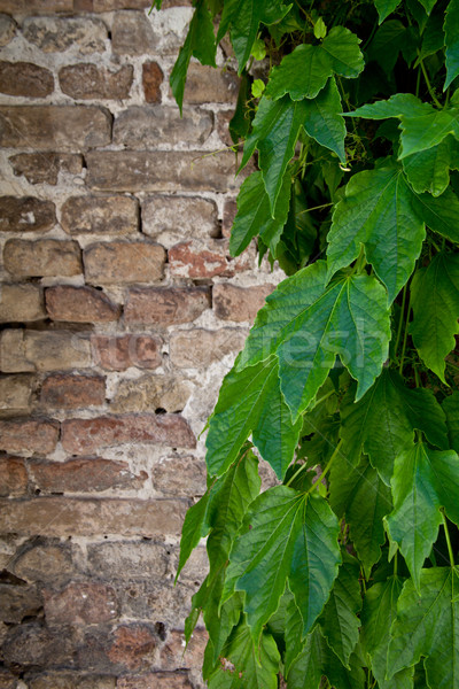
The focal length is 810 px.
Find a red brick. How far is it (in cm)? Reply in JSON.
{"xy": [125, 432], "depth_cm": 146.6}
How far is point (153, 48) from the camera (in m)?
1.412
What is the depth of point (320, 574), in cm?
99.4
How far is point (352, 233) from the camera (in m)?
0.963
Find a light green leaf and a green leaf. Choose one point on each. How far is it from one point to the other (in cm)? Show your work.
Light green leaf: pixel (378, 226), depth ≈ 95.8 cm
Green leaf: pixel (285, 556), depth ≈ 100.7 cm
Offset in the image plane ≈ 41.5 cm
Depth offset = 100.7 - 95.8 = 4.9 cm
Straight-line distance = √(offset in the image plane² + depth offset²) = √(41.5² + 4.9²) = 41.8 cm
